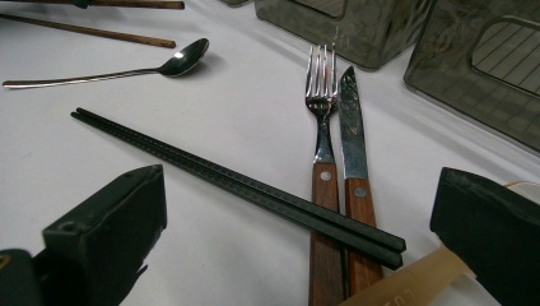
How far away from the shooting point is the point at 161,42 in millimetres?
267

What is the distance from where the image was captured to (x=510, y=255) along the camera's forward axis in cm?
6.3

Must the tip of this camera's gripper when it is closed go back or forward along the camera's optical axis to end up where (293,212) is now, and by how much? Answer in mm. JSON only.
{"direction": "forward", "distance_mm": 24}

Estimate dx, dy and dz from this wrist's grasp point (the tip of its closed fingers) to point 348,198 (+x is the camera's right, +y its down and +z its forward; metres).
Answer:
(0.031, 0.017, 0.030)

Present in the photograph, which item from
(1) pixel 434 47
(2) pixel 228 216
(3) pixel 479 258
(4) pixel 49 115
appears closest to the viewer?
(3) pixel 479 258

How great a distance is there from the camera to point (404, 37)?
21.6 cm

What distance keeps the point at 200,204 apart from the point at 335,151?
86 millimetres

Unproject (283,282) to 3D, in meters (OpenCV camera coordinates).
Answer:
(0.006, 0.059, 0.126)

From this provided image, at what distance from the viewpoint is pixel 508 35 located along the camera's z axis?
0.23m

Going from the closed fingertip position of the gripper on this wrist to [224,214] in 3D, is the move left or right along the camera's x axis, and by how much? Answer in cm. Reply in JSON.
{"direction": "left", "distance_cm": 3.3}

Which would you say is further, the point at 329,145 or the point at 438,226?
the point at 329,145

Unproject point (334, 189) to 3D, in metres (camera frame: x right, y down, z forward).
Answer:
(0.034, 0.019, 0.145)

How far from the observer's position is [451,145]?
167 mm

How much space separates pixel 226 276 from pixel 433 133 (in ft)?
0.49

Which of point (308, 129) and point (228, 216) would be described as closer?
point (228, 216)

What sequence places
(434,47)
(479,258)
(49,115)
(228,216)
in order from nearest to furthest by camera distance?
(479,258) → (228,216) → (434,47) → (49,115)

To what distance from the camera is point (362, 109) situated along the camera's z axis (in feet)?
0.63

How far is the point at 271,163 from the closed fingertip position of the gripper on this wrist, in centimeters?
5.7

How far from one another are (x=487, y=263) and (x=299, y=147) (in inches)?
4.57

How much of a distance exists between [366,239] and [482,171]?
88mm

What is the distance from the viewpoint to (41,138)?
0.20 metres

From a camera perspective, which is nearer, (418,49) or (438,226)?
(438,226)

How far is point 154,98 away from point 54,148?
3.00 inches

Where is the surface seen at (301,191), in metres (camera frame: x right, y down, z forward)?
(0.018, 0.022, 0.155)

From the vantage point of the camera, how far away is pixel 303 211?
13.5 centimetres

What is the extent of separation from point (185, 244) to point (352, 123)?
0.12 meters

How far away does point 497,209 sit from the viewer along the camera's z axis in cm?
6.5
